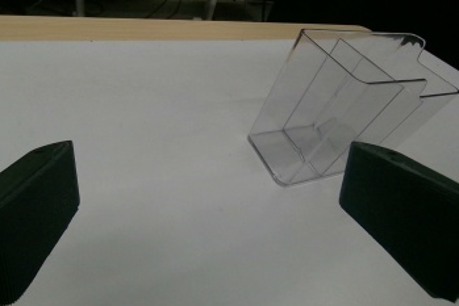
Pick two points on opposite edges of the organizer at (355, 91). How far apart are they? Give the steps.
True span ≈ 16.4 cm
Edges: (256, 151), (421, 38)
Span in the image = √((421 - 256)² + (151 - 38)²) = 200 px
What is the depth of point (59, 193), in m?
0.082
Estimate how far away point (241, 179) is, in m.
0.225
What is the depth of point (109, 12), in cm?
167.0
